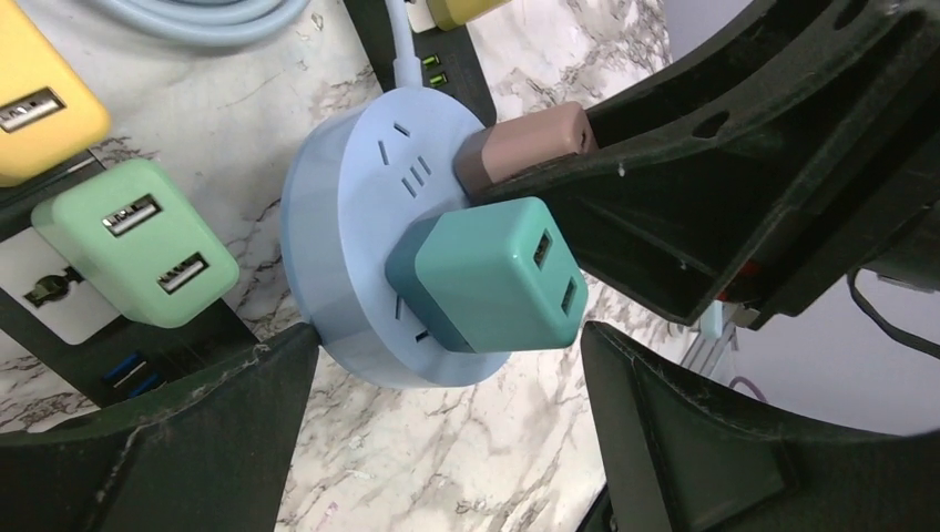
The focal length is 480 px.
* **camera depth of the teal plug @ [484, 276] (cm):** 12.3
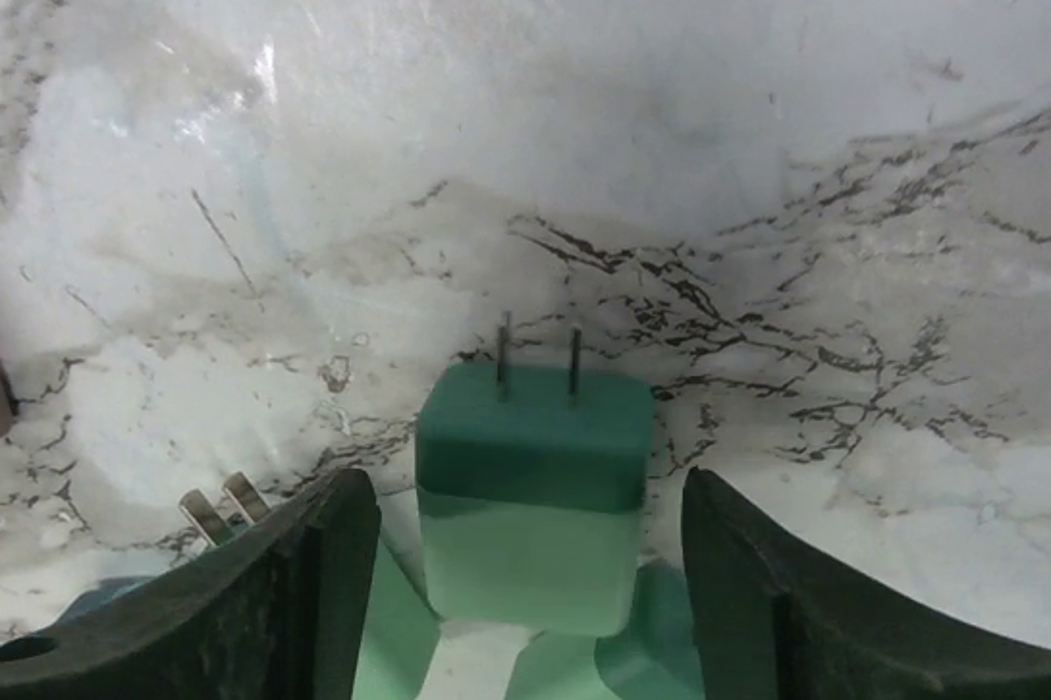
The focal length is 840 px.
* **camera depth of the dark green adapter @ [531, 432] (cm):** 14.0
